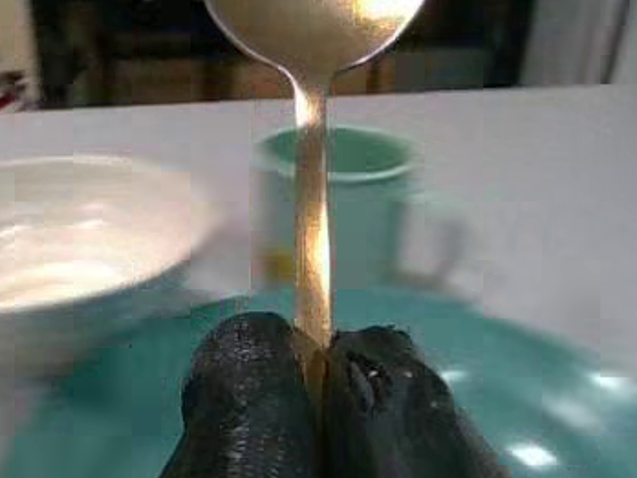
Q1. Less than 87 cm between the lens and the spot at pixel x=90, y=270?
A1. Yes

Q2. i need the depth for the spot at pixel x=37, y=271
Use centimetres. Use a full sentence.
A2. From the lens, the spot at pixel x=37, y=271 is about 34.7 cm away.

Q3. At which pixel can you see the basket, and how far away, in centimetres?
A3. I'd need a view that shows the basket, and this one doesn't.

